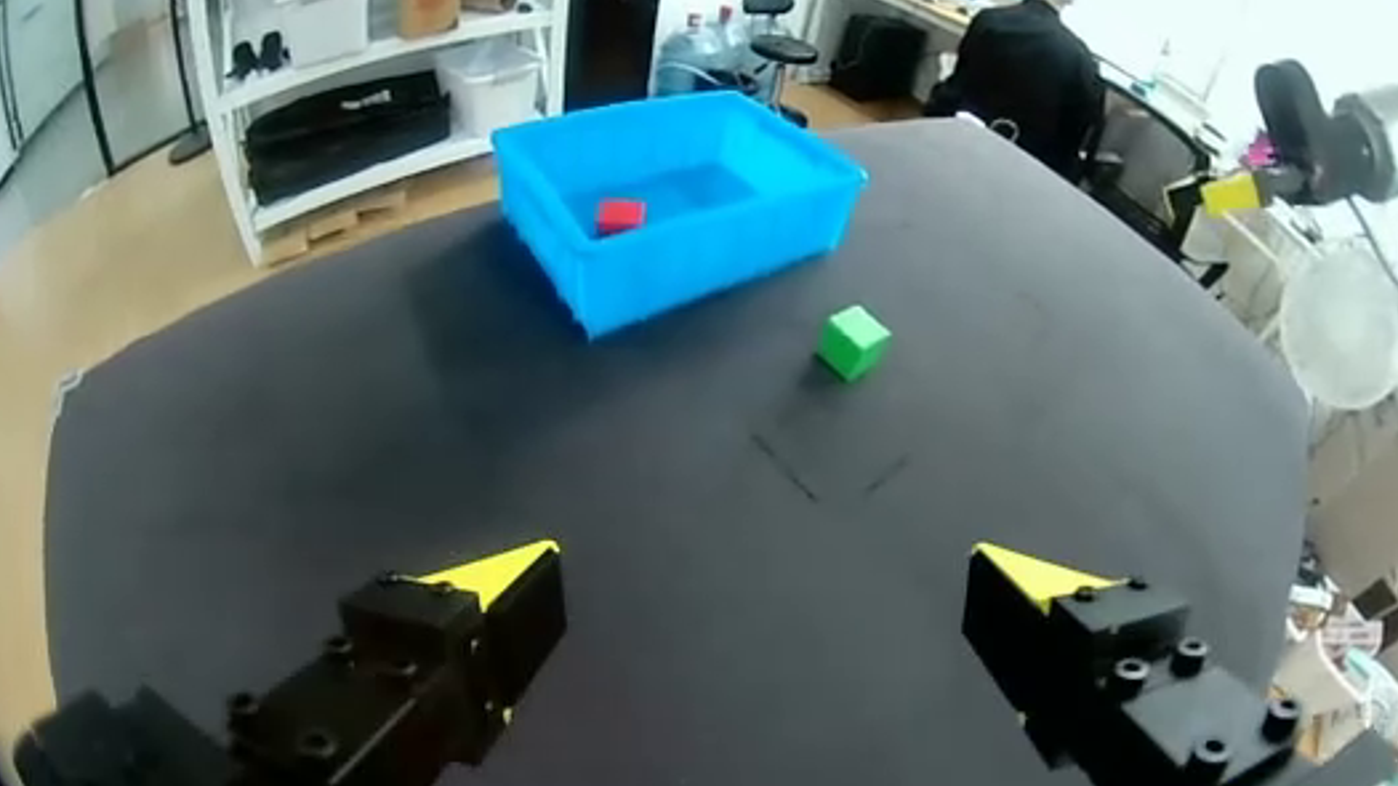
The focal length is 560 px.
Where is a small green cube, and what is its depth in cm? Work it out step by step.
Position in the image: (853, 342)
Edges: (828, 365), (875, 318)
Apparent size = √((875 − 828)² + (365 − 318)²) = 66 px
True size ≈ 4.1 cm
Distance from the camera = focal length × true size / apparent size = 560 × 4.1 / 66 = 34.8 cm
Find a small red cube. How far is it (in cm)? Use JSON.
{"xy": [621, 214], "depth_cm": 36.1}
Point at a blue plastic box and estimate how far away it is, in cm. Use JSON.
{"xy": [770, 222], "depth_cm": 36.2}
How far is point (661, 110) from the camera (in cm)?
42.6
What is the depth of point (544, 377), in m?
0.301
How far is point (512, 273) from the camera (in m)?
0.355
